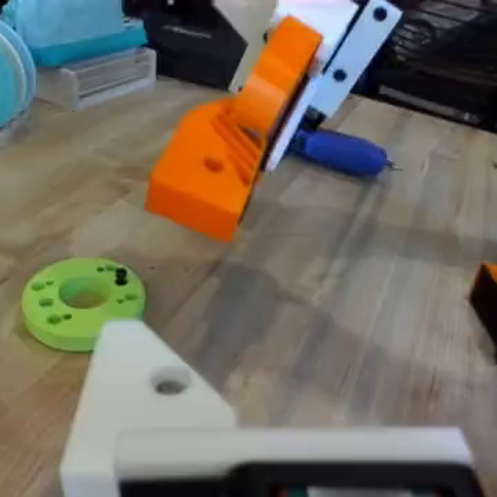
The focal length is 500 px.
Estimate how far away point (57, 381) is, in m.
0.34
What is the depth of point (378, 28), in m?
0.28
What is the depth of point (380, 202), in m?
0.62
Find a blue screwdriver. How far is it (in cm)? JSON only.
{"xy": [343, 152], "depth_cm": 64.8}
